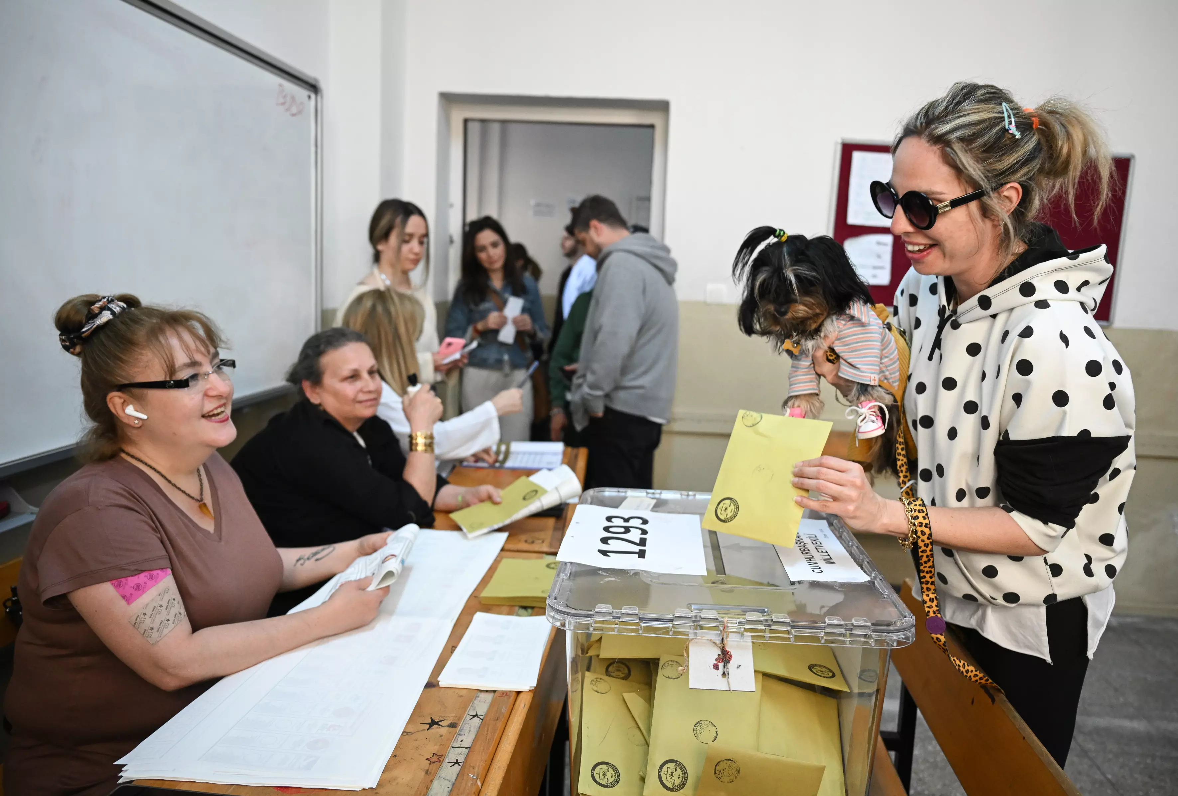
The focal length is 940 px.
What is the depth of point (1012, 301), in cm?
114.1
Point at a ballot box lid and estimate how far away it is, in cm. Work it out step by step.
Pixel: (727, 591)
Endpoints: (557, 573), (911, 612)
Apparent size = √((911 − 557)² + (612 − 573)²) = 356 px
True size ≈ 39.8 cm
Depth = focal length × true size / apparent size = 940 × 39.8 / 356 = 105.1 cm
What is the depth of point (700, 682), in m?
1.042
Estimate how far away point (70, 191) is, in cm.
172.1
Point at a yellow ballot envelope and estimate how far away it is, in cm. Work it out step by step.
Pixel: (763, 477)
Endpoints: (737, 535), (789, 417)
Apparent size = √((789 − 737)² + (535 − 417)²) = 129 px
True size ≈ 15.0 cm
Depth = focal length × true size / apparent size = 940 × 15.0 / 129 = 109.3 cm
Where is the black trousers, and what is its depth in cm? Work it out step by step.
Pixel: (1043, 677)
Endpoints: (1047, 607), (1060, 767)
Apparent size = √((1060 − 1047)² + (767 − 607)²) = 161 px
True size ≈ 20.9 cm
Depth = focal length × true size / apparent size = 940 × 20.9 / 161 = 122.0 cm
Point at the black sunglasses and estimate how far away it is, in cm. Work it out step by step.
Pixel: (915, 204)
Endpoints: (872, 200), (985, 194)
Apparent size = √((985 − 872)² + (200 − 194)²) = 113 px
True size ≈ 13.5 cm
Depth = focal length × true size / apparent size = 940 × 13.5 / 113 = 112.3 cm
